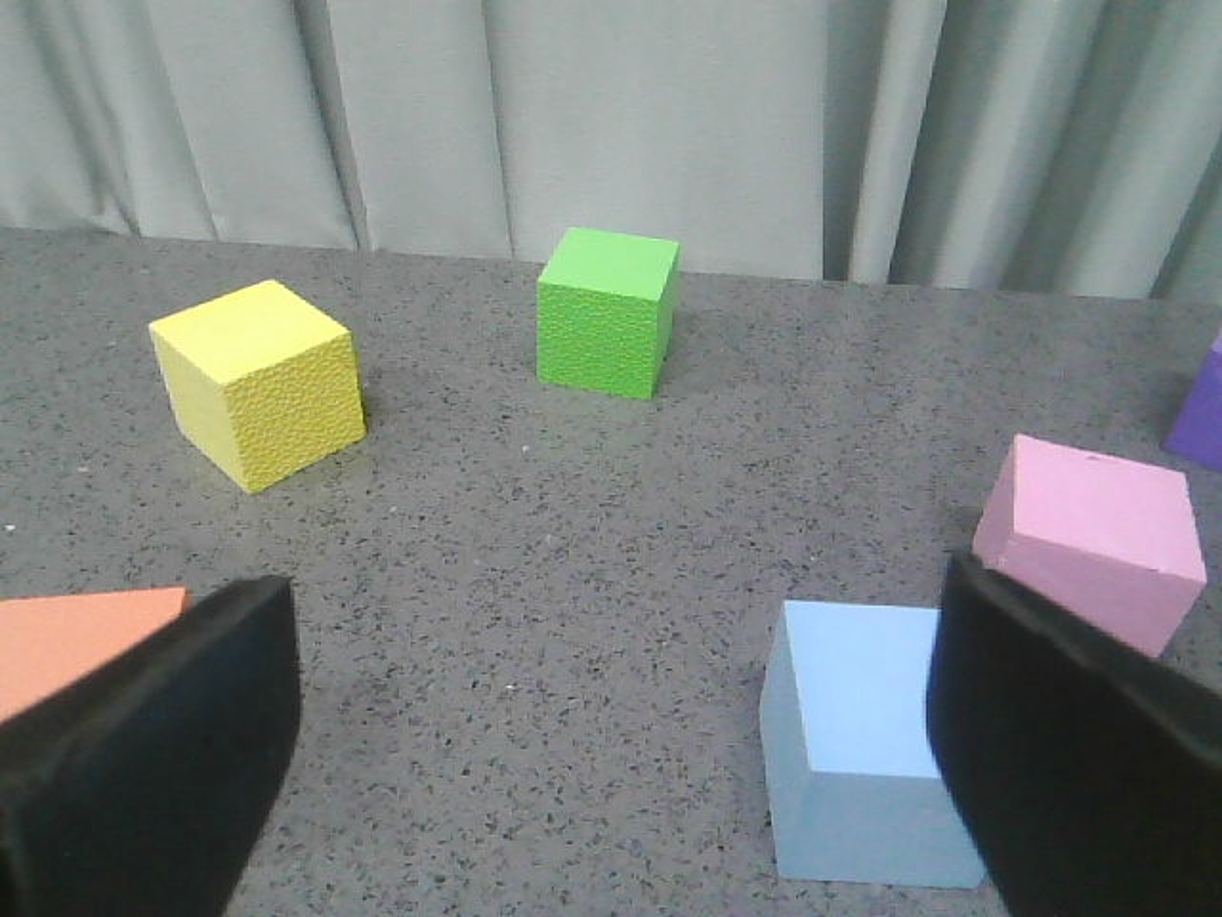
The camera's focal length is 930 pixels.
To drag the blue block near column 860, row 755 toward the centre of the photo, which way should it be pulled, right or left? Answer: left
To bring the yellow cube near column 258, row 379 to the middle of the view, should the image content be dragged left or right? Answer: right
If the column index for the yellow cube near column 258, row 379 were accidentally copied from the blue block near column 860, row 755, would it be too small or too large, with columns numbered left to right? Answer: too large
If this photo were turned upside down, which would then appear higher in it: the blue block near column 860, row 755 or the yellow cube near column 258, row 379? Answer: the blue block
